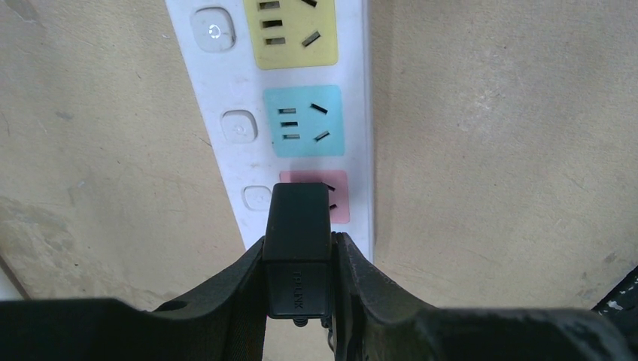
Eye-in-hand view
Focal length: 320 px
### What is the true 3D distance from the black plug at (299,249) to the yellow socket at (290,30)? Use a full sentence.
A string stretched from the black plug to the yellow socket at (290,30) would measure 82 millimetres.

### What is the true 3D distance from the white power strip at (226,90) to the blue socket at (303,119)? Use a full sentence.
A string stretched from the white power strip to the blue socket at (303,119) would measure 35 millimetres.

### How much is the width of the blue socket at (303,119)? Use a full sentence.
The true width of the blue socket at (303,119) is 34 millimetres.

